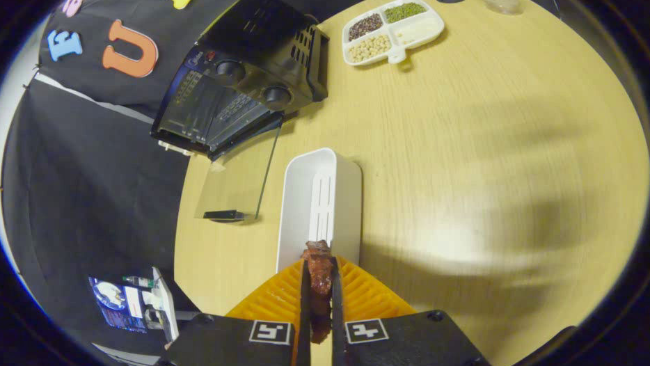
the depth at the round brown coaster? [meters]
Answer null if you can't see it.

null

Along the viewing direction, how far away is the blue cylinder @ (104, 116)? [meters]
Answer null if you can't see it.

null

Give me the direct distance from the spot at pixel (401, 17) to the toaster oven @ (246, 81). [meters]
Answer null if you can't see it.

0.24

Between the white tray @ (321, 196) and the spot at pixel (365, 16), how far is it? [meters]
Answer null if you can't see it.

0.35

